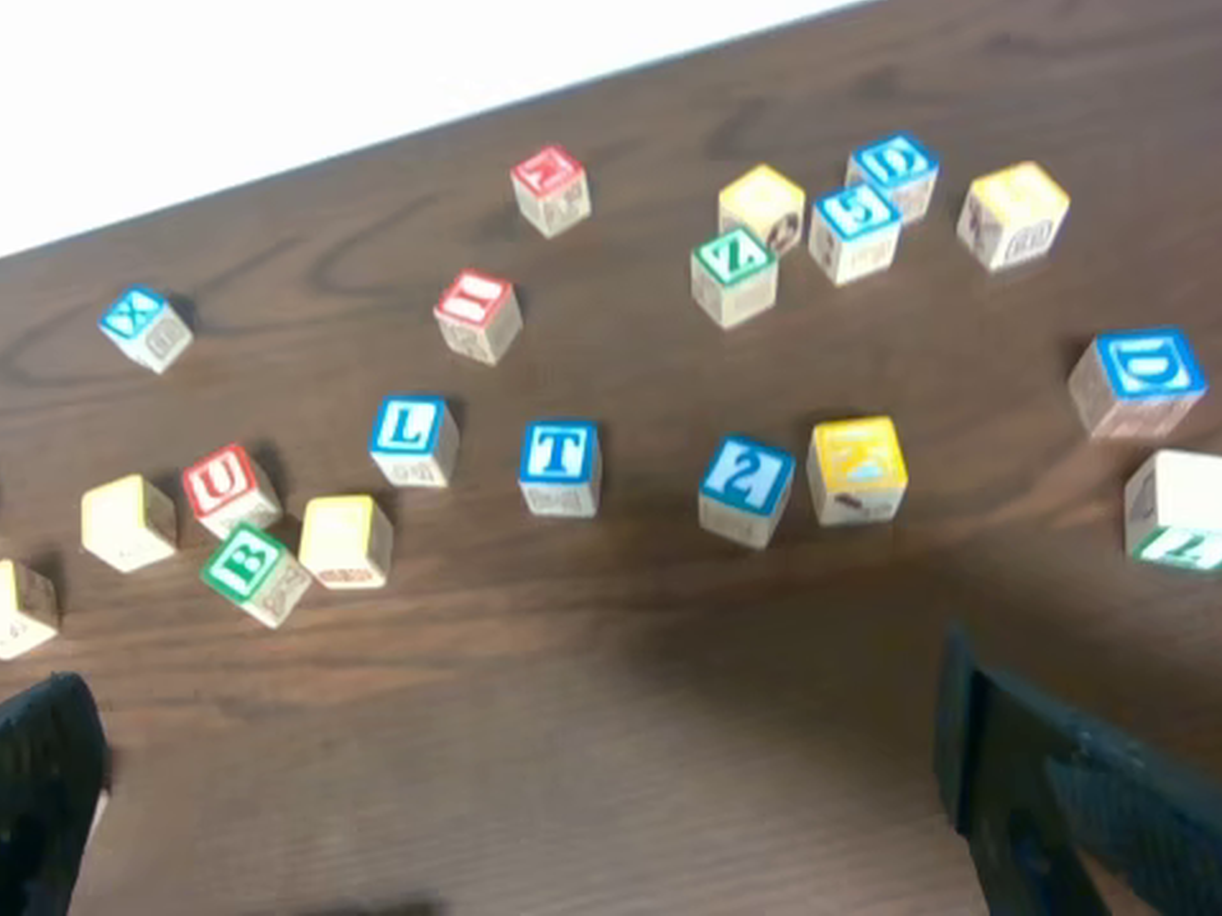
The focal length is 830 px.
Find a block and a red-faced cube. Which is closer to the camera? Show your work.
Block: at (1192, 503), depth ~ 28.3 cm
Red-faced cube: at (552, 177), depth ~ 43.7 cm
Comparison: 28.3 < 43.7
Closer to the camera: block
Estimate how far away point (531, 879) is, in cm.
29.5
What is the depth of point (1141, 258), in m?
0.372
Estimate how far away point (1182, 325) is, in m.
0.351
